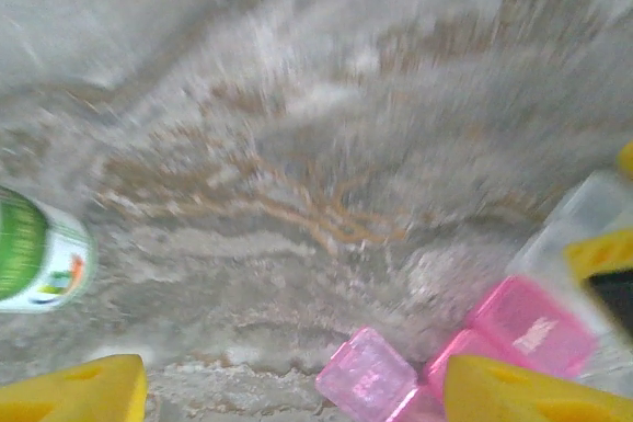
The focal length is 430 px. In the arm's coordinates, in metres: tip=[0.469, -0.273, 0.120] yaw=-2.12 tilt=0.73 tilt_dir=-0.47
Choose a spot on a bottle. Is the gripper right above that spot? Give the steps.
Bottle: at (9, 252)
Going straight down, the gripper lands at: (310, 359)
Error right in the picture ≈ -0.101 m
Error up in the picture ≈ 0.038 m
Picture right, in the arm's axes = (cos(yaw), sin(yaw)) = (cos(-2.12), sin(-2.12)) = (-0.522, -0.853)
Picture up, in the arm's axes = (-sin(yaw), cos(yaw)) = (0.853, -0.522)
Move = error right × picture right + error up × picture up = -0.101 × (-0.522, -0.853) + 0.038 × (0.853, -0.522) = (0.085, 0.066) m
Target = tip + move = (0.469, -0.273) + (0.085, 0.066) = (0.554, -0.207) m
Distance to move = √(0.085² + 0.066²) = 0.108 m
Lined up (within 0.02 m)? 0.108 ≥ 0.02, so no
